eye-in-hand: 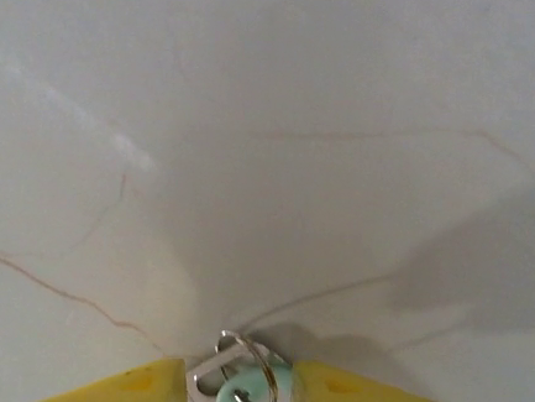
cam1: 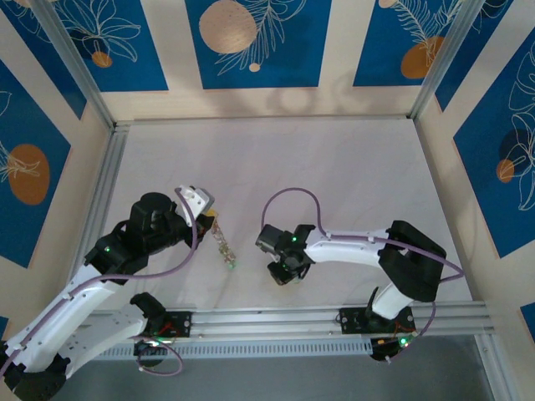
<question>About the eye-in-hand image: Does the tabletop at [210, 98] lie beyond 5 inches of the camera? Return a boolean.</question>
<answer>false</answer>
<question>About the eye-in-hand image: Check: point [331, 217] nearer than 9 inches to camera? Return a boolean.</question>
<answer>true</answer>
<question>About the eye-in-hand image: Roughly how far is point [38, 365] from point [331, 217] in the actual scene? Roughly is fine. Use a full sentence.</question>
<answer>The direct distance between point [38, 365] and point [331, 217] works out to 3 inches.</answer>
